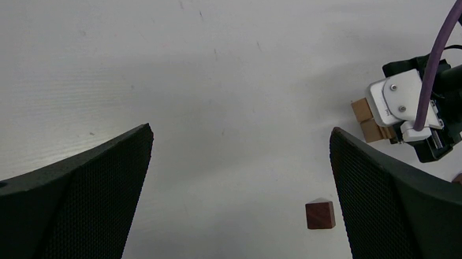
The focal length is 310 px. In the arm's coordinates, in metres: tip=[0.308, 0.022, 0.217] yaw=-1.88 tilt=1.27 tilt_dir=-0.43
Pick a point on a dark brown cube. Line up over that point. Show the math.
Dark brown cube: pixel (319, 211)
Spot straight below the gripper: (177, 175)
Offset right in the image ≈ 0.175 m
Offset up in the image ≈ -0.035 m
Image right, in the arm's axes = (cos(yaw), sin(yaw)) = (cos(-1.88), sin(-1.88)) = (-0.304, -0.953)
Image up, in the arm's axes = (-sin(yaw), cos(yaw)) = (0.953, -0.304)
Move = offset right · image right + offset up · image up = 0.175 · (-0.304, -0.953) + (-0.035) · (0.953, -0.304) = (-0.087, -0.156) m
Goal = tip + move = (0.308, 0.022) + (-0.087, -0.156) = (0.221, -0.134) m
Distance to move = √((-0.087)² + (-0.156)²) = 0.179 m
Lined up already (within 0.02 m)? 0.179 ≥ 0.02, so no
